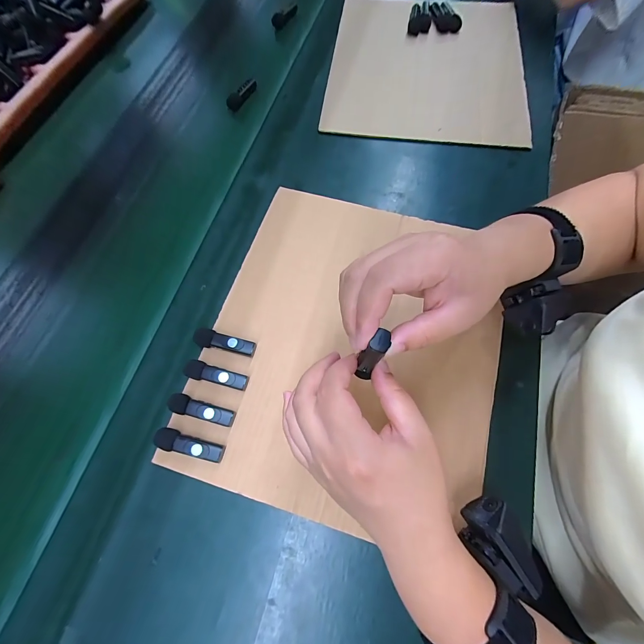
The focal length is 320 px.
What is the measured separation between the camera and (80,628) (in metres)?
0.26

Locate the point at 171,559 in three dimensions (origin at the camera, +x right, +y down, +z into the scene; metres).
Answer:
(-0.129, 0.205, 0.274)

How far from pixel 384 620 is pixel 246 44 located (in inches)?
36.83

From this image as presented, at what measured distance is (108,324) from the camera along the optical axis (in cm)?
38.1

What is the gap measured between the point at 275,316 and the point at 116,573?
0.26m

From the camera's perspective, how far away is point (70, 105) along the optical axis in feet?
2.02

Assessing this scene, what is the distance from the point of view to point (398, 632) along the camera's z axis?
0.25m

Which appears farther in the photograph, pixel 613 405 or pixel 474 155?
pixel 474 155

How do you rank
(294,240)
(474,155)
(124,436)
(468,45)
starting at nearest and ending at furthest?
(124,436) < (294,240) < (474,155) < (468,45)

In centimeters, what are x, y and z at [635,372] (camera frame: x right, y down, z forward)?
(20.7, 3.4, 21.0)

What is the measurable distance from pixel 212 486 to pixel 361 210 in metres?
0.35

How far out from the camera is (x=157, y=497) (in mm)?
290

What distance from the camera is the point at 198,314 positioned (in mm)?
359

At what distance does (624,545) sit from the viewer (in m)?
0.19

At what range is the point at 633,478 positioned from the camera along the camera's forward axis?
19.5 cm

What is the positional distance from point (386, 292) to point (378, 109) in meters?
0.57

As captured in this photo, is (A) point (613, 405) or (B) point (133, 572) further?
(B) point (133, 572)

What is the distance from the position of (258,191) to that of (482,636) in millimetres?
458

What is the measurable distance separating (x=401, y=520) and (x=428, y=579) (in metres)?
0.04

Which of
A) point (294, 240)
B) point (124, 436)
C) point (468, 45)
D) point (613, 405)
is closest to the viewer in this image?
point (613, 405)

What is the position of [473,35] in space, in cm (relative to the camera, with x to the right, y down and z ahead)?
(24.8, -46.9, 52.0)

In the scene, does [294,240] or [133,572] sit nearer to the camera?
[133,572]

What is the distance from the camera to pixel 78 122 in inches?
25.11
